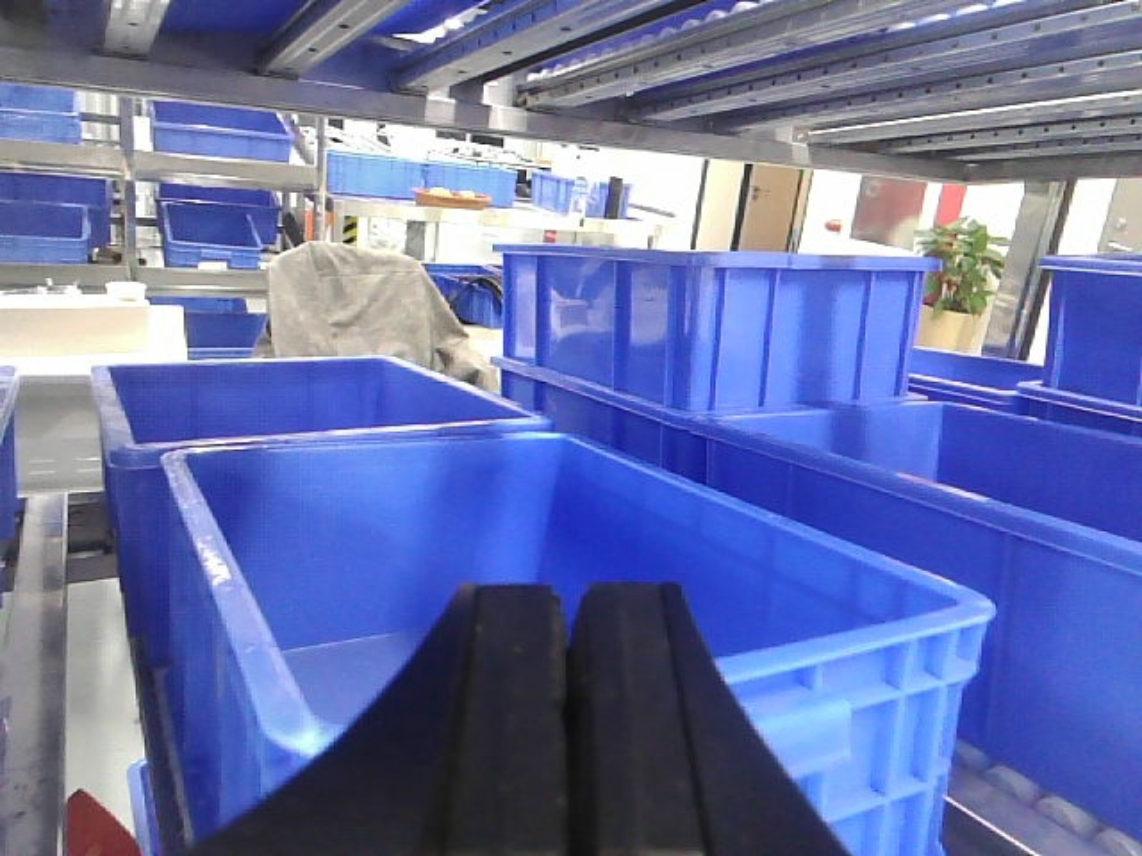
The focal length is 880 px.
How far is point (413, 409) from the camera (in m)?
0.99
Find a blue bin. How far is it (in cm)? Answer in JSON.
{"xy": [687, 330], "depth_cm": 82.4}
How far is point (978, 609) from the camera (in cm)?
38.0
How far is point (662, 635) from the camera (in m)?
0.10
